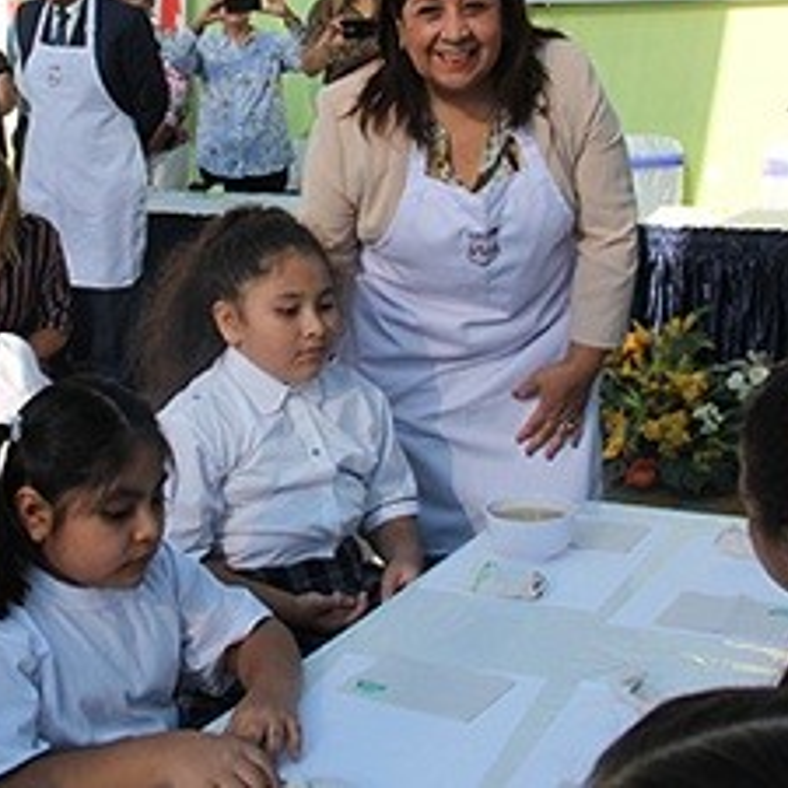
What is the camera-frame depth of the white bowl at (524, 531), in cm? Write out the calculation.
Edge pixels: (486, 531), (573, 531)
True size across the line of sight ≈ 11.3 cm
Size in pixels = 573 - 486 = 87 px
Focal length ≈ 1600 px
Distance = focal length × true size / size in pixels = 1600 × 11.3 / 87 = 207.8 cm
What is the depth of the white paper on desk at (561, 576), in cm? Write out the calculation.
Edge pixels: (417, 589), (651, 526)
True size across the line of sight ≈ 31.4 cm
Size in pixels = √((651 - 417)² + (589 - 526)²) = 242 px
Distance = focal length × true size / size in pixels = 1600 × 31.4 / 242 = 207.6 cm
